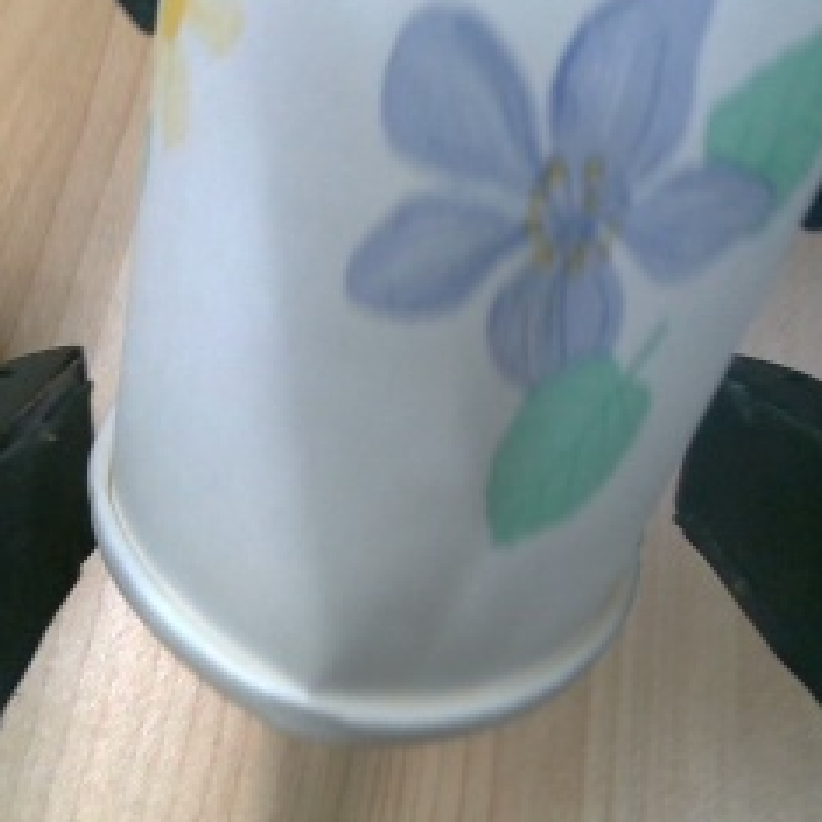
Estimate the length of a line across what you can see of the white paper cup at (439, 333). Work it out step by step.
Physical size ≈ 4.0 cm
Edge pixels: (134, 287), (718, 375)
Apparent size = sqrt((718 - 134)^2 + (375 - 287)^2) = 591 px
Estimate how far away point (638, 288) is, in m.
0.042
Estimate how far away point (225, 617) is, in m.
0.059
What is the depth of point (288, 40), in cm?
4.1
